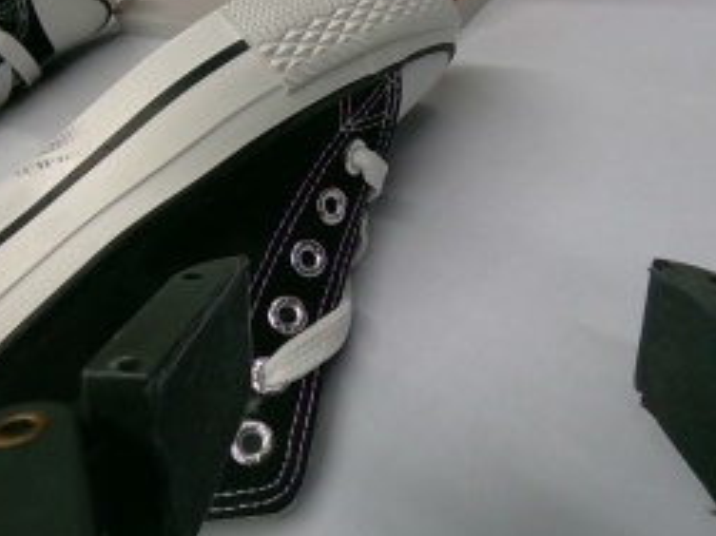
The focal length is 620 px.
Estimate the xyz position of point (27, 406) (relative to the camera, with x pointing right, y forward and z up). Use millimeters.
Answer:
(-37, 71, -15)

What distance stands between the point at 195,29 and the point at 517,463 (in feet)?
0.407

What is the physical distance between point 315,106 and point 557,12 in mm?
144

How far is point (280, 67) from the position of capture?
14.7cm

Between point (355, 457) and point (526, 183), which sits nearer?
point (355, 457)

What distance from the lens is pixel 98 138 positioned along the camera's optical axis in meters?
0.141

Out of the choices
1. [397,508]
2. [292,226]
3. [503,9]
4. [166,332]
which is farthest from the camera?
[503,9]

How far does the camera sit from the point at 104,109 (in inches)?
5.67

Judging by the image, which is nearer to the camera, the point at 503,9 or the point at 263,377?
the point at 263,377

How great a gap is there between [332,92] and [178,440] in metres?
0.107

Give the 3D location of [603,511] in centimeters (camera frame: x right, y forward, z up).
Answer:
(4.9, 12.2, -4.8)

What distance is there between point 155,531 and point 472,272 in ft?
0.388

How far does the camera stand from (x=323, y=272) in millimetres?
165

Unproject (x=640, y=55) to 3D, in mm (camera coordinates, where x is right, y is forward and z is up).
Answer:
(99, 210, 74)

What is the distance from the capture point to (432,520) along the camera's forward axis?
0.433 feet

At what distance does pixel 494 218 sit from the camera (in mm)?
182

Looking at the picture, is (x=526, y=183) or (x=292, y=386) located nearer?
(x=292, y=386)

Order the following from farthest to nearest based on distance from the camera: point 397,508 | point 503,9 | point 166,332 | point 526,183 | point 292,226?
point 503,9 → point 526,183 → point 292,226 → point 397,508 → point 166,332

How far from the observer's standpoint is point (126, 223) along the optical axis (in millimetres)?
136

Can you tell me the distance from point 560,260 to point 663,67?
0.090m

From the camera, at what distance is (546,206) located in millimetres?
179

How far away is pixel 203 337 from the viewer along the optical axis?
8.0 centimetres

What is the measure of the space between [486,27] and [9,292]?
0.206 metres
